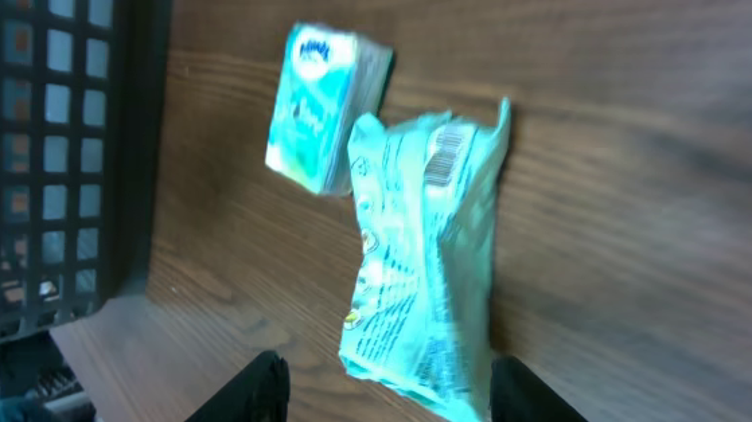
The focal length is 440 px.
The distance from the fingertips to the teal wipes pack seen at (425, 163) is 9.3cm.
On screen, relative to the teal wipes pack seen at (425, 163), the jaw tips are lower.
